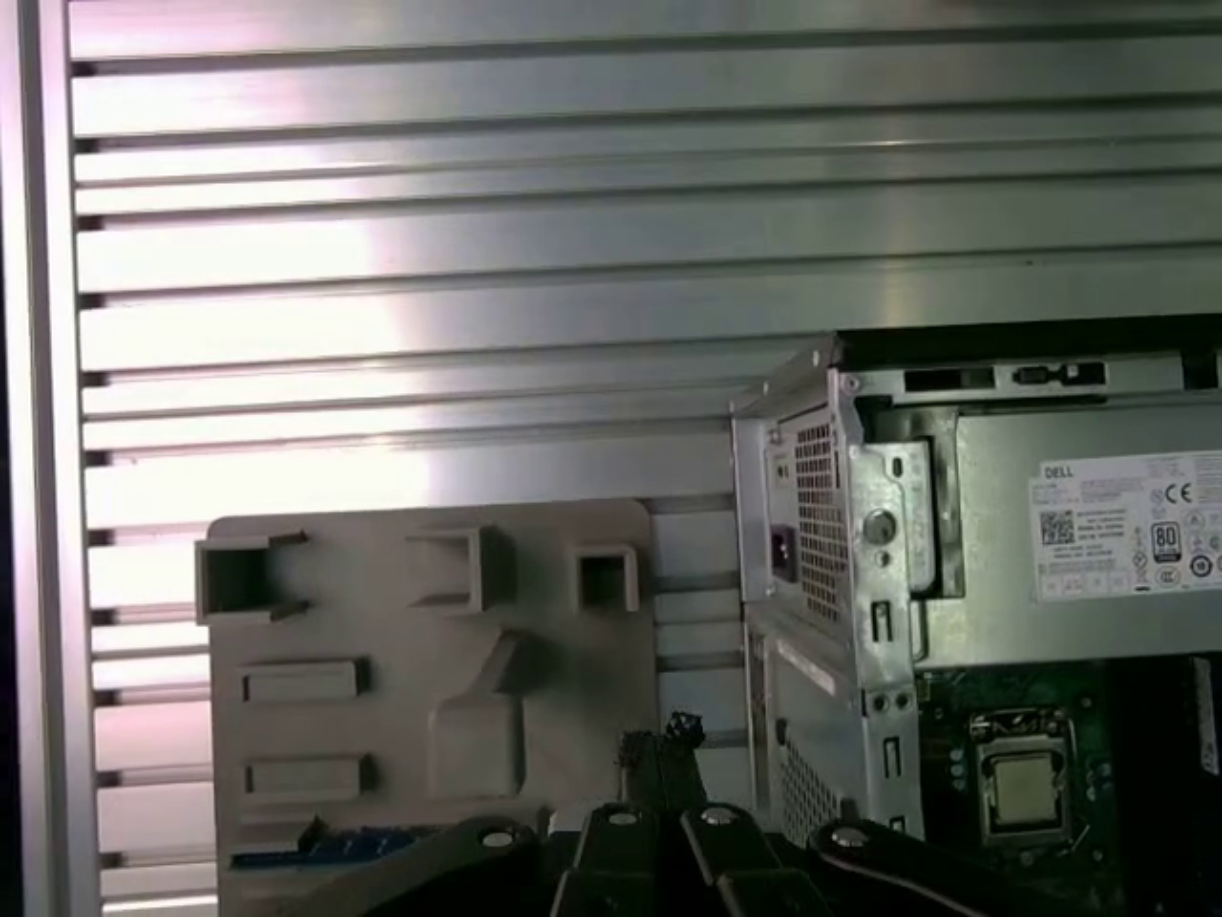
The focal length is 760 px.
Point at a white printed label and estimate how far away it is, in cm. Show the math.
Pixel: (1125, 526)
Endpoints: (1123, 457), (1132, 594)
Size in the image = √((1132 − 1123)² + (594 − 457)²) = 137 px
True size ≈ 4.2 cm
Distance = focal length × true size ÷ size in the image = 760 × 4.2 ÷ 137 = 23.3 cm
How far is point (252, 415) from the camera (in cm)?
37.8
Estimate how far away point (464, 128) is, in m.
0.385
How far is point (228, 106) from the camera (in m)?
0.382
